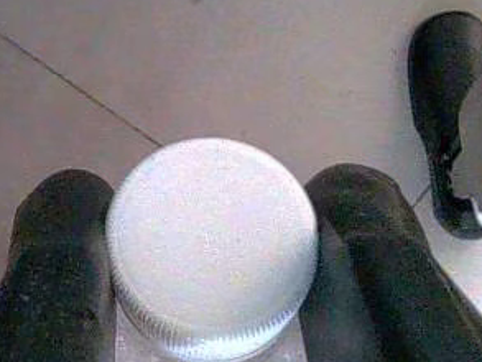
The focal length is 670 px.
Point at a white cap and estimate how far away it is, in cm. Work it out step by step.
Location: (211, 224)
Endpoints: (196, 141), (233, 361)
Apparent size = sqrt((233 - 196)^2 + (361 - 141)^2) = 223 px
Real size: about 2.9 cm
Distance from the camera = focal length * real size / apparent size = 670 * 2.9 / 223 = 8.7 cm
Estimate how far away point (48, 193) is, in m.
0.09
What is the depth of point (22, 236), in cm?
8.3
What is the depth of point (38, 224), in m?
0.08
